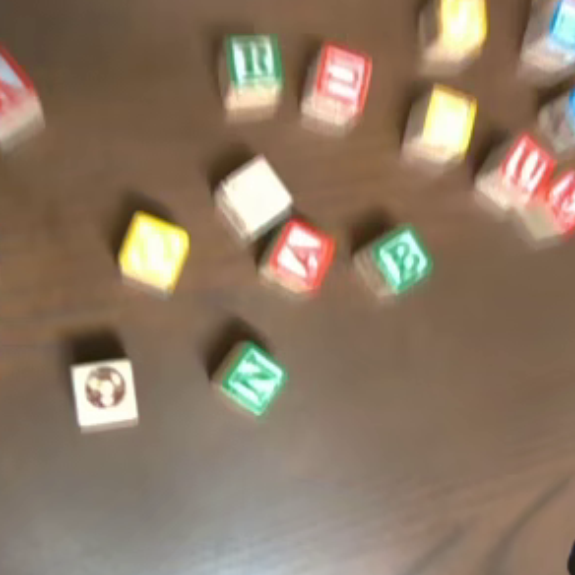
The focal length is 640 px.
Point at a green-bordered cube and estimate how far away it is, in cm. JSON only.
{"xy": [251, 377], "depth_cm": 34.7}
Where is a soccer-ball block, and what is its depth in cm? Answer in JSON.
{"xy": [251, 195], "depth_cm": 35.0}
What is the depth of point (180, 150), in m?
0.374
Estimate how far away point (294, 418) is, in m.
0.382
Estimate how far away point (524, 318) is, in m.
0.421
